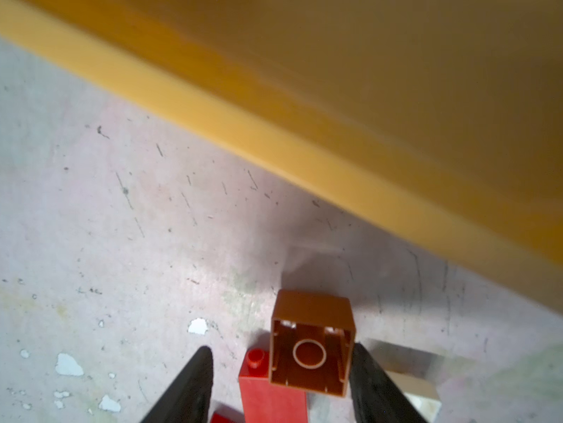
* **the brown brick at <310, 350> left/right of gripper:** Right
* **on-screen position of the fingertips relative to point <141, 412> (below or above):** Above
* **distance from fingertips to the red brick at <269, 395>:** 3 centimeters
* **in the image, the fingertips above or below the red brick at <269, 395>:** Above
